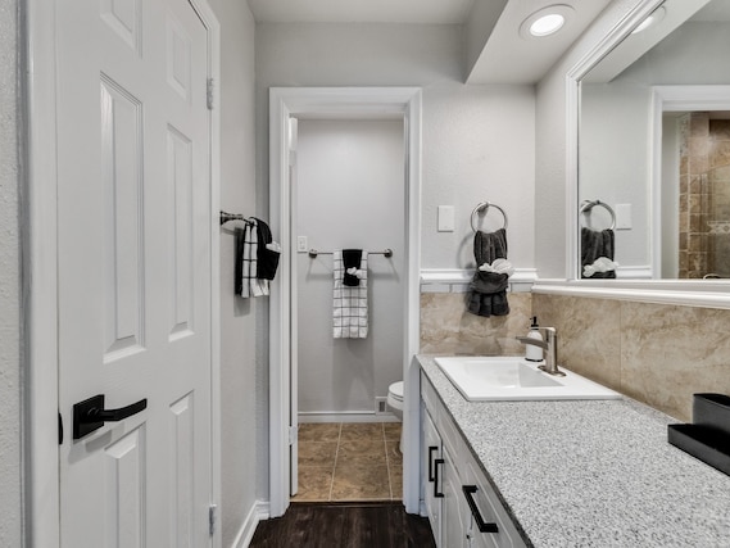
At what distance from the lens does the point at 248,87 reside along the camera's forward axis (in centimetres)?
169

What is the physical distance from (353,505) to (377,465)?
406mm

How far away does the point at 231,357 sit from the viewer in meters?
1.48

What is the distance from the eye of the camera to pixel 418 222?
182cm

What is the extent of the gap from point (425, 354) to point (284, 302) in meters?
0.76

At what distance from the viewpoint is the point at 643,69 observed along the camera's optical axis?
3.76ft

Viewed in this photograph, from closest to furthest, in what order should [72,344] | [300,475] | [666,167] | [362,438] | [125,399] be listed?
[72,344], [125,399], [666,167], [300,475], [362,438]

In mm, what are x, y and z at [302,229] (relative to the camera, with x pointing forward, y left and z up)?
(2844, 500, 356)

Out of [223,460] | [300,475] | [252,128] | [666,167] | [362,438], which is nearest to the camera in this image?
[666,167]

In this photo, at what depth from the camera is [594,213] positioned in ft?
4.64

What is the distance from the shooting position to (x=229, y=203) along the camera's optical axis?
145 cm

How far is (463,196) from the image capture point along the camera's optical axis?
6.02 ft

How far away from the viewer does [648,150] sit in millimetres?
1121

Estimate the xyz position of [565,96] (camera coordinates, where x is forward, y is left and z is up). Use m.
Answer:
(1.58, -0.86, 0.77)

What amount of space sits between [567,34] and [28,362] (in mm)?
1942

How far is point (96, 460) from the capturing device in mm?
719

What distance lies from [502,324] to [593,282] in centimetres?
52

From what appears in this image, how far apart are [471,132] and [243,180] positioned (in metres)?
1.14

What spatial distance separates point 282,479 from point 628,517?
1.62m

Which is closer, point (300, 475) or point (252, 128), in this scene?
point (252, 128)

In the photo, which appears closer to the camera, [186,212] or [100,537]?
[100,537]

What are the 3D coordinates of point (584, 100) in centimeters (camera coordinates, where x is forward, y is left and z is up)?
(148, -88, 70)

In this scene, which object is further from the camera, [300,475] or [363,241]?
[363,241]
